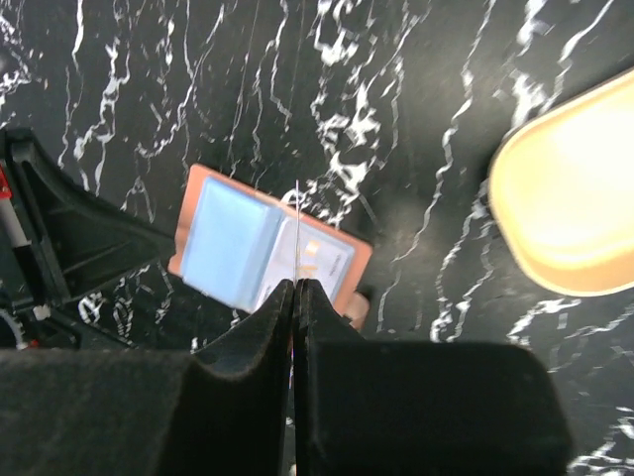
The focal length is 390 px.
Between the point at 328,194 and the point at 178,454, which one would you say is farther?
the point at 328,194

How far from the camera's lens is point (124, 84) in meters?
0.32

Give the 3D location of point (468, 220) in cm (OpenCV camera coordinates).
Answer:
(10.2, -1.4, 26.3)

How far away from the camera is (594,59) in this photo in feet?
0.71

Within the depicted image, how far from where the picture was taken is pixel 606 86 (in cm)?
21.5

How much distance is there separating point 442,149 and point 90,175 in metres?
0.31

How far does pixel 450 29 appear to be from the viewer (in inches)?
9.32

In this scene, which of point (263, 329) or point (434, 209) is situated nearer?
point (263, 329)

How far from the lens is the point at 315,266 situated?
0.30 m

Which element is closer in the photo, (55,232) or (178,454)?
(178,454)

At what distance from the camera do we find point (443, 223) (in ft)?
0.88

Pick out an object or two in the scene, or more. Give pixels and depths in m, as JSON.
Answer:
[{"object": "holder", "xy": [267, 248], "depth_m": 0.309}, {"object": "thin credit card", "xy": [297, 228], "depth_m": 0.296}]

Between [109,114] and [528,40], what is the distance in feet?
1.07

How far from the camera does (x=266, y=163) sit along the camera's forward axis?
30.0 centimetres

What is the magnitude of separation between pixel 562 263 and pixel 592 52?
12.4 centimetres

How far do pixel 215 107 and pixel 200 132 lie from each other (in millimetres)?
24

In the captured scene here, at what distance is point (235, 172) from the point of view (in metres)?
0.31

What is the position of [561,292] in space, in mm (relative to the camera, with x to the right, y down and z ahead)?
(150, 31, 238)
